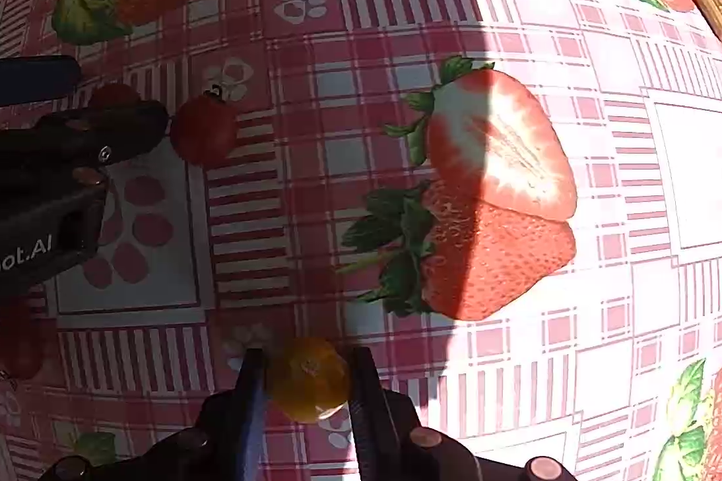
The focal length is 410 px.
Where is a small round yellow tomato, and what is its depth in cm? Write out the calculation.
Pixel: (307, 379)
Edge pixels: (286, 347), (331, 416)
Size in pixels = sqrt((331 - 286)^2 + (416 - 347)^2) = 82 px
Physical size: about 2.3 cm
Depth = focal length * physical size / size in pixels = 410 * 2.3 / 82 = 11.5 cm
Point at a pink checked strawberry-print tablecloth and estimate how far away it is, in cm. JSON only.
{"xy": [514, 8], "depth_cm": 11.8}
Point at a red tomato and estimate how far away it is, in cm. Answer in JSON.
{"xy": [113, 95], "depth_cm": 13.5}
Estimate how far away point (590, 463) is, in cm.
11.3
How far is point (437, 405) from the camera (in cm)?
12.2
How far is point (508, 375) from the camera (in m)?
0.119
